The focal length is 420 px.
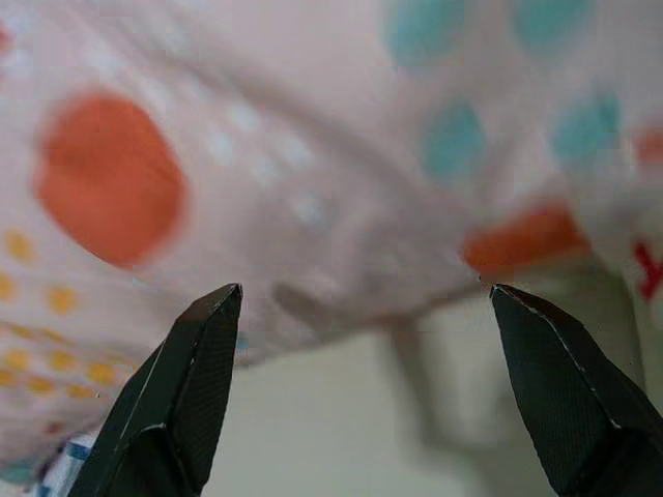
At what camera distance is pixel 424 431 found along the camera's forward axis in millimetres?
183

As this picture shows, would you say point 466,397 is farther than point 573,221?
Yes

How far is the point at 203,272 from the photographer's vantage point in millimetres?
139

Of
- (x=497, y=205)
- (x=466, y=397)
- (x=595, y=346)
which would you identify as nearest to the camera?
(x=595, y=346)

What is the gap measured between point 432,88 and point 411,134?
0.037 ft

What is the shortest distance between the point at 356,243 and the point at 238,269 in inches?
1.59

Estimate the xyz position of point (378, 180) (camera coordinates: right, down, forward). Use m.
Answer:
(0.012, -0.016, 0.110)

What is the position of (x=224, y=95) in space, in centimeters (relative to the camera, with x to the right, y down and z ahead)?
(-2.8, -3.8, 10.9)

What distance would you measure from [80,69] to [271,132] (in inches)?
2.39

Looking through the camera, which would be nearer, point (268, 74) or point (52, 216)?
point (268, 74)

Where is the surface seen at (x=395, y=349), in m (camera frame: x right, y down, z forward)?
(0.031, 0.051, 0.203)

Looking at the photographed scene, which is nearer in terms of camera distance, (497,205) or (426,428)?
(497,205)

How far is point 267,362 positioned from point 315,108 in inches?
6.72

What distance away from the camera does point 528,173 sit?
0.345ft

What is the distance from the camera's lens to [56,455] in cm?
26.4

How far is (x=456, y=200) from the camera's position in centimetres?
11.2

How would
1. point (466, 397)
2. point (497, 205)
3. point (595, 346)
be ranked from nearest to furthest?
point (595, 346), point (497, 205), point (466, 397)

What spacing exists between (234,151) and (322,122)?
28 mm

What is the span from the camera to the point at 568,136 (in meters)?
0.098

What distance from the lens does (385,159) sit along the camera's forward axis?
0.104 m

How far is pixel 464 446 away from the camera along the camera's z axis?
17.3cm

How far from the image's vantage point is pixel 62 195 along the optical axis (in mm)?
137

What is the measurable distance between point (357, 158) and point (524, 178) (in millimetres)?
43
